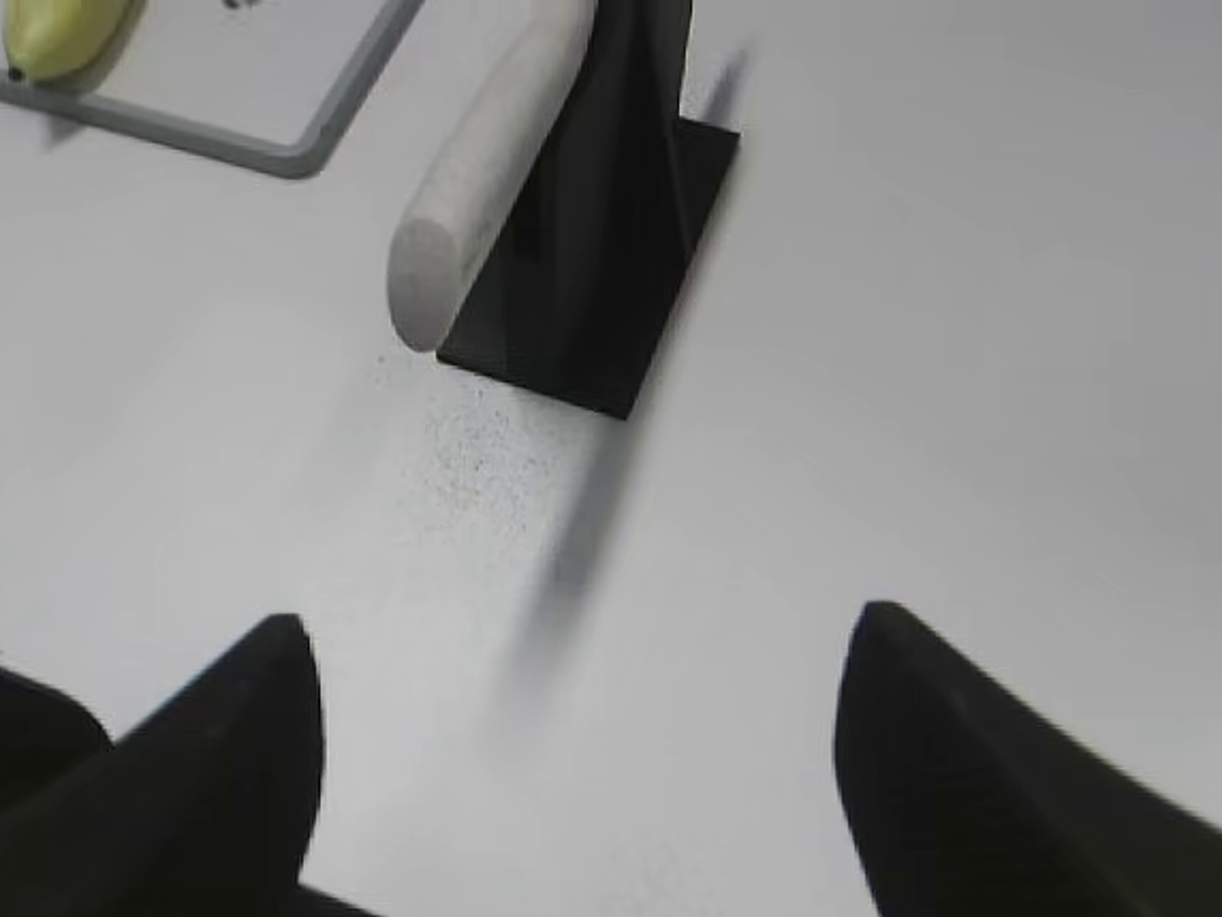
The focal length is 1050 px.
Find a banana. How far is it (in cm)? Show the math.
Location: (54, 37)
Edge pixels: (5, 41), (110, 41)
Apparent span = 110 - 5 = 105 px
Real span ≈ 4.3 cm
Depth = focal length × real span / apparent span = 1050 × 4.3 / 105 = 43.0 cm
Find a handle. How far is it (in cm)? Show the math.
Location: (449, 229)
Edge pixels: (447, 145), (521, 183)
Apparent span = √((521 - 447)² + (183 - 145)²) = 83 px
Real span ≈ 2.0 cm
Depth = focal length × real span / apparent span = 1050 × 2.0 / 83 = 25.3 cm
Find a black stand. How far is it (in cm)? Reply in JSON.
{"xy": [562, 319], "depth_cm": 37.3}
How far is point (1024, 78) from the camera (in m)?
0.49
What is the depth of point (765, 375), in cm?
40.6
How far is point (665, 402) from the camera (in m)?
0.40
